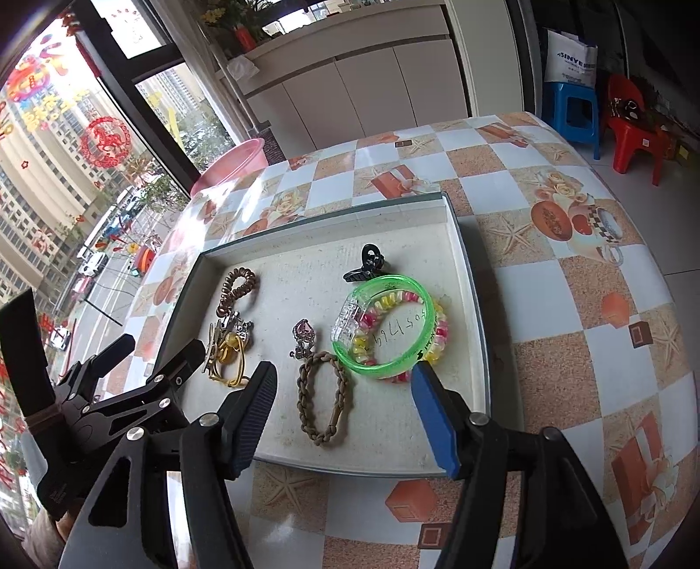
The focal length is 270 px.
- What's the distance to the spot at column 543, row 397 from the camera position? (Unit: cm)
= 12.9
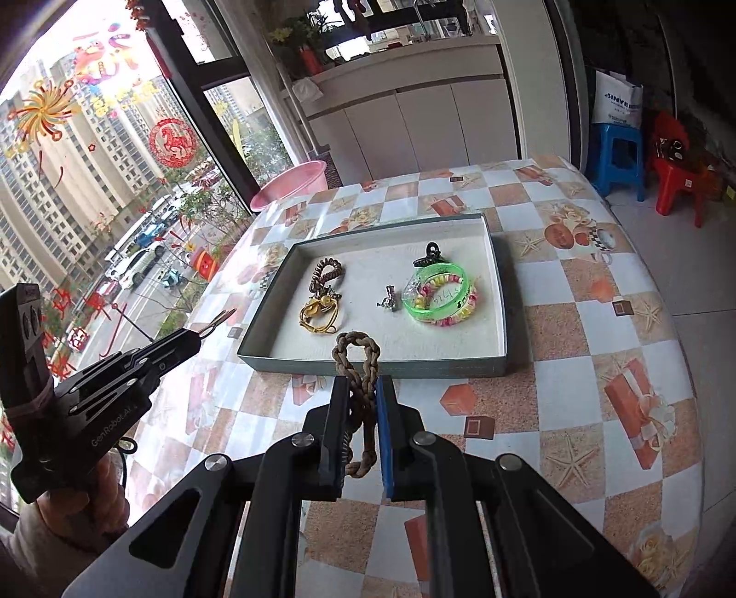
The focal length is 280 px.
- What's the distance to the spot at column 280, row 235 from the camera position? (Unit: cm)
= 54.2
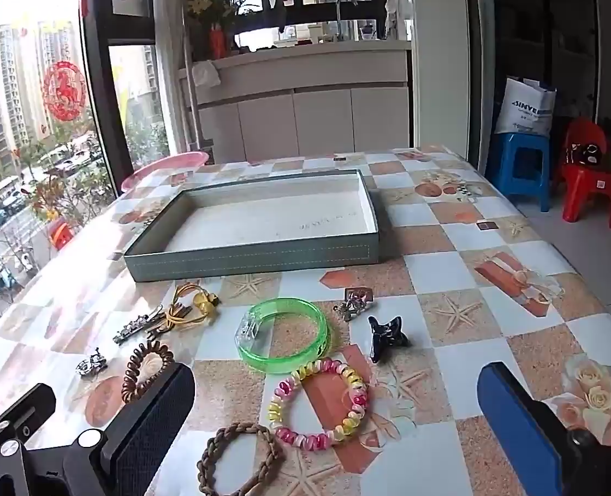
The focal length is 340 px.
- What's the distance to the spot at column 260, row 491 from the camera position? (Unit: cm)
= 15.6
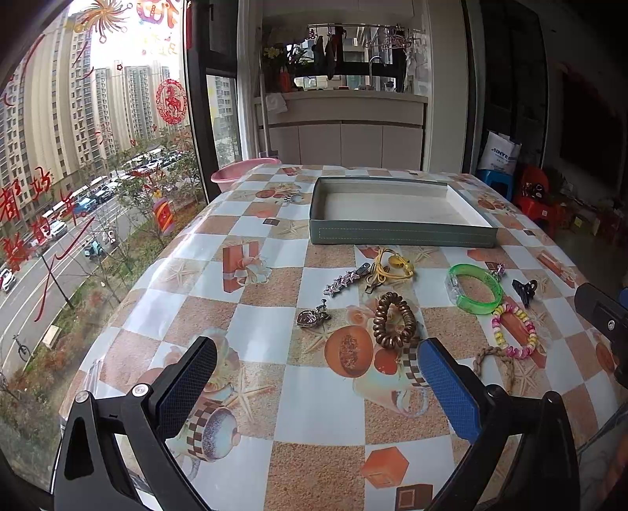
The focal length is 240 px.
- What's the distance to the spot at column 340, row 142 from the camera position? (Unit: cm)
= 150.2
